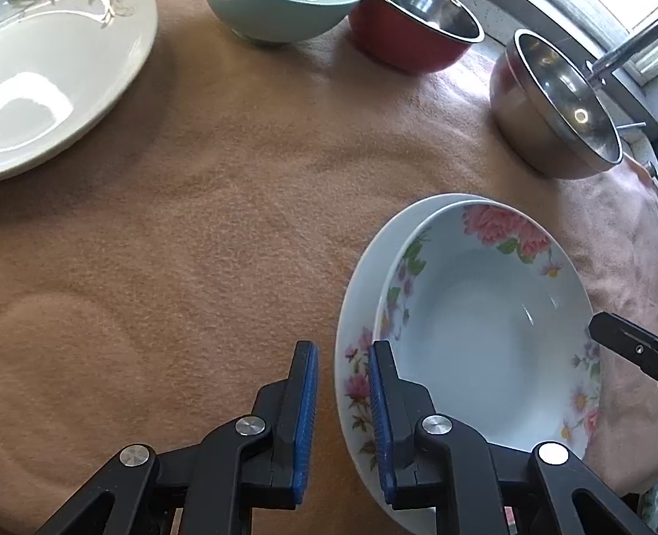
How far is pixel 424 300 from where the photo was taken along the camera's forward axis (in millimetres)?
191

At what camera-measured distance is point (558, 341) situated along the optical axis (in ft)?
0.703

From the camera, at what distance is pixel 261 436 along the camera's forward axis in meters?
0.074

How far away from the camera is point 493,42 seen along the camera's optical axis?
446mm

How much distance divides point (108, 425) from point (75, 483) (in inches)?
1.37

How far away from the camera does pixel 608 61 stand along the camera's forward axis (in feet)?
1.010

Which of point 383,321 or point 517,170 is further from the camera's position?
point 517,170

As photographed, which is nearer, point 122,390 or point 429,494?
point 429,494

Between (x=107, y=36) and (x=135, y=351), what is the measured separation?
0.191m

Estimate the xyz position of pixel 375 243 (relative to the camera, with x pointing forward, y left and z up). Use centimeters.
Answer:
(17.5, -2.1, 1.1)

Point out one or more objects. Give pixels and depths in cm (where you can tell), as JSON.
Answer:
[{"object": "red bowl", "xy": [415, 18]}, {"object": "wider floral plate", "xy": [358, 337], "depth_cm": 15.7}, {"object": "tap", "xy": [656, 31]}, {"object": "floral deep plate", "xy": [486, 330], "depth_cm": 20.9}, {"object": "peach towel", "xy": [202, 212], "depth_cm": 17.8}, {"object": "steel bowl", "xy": [557, 105]}]

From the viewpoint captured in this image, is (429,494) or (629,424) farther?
(629,424)

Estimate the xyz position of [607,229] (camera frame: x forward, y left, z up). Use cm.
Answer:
(33.3, -30.3, 3.8)

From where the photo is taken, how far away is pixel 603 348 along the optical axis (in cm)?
27.0

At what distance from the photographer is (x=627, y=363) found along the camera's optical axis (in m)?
0.285

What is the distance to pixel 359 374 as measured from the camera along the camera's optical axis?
15.3 cm

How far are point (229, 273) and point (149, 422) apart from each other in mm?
78

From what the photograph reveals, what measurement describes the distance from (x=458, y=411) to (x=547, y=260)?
0.112 meters
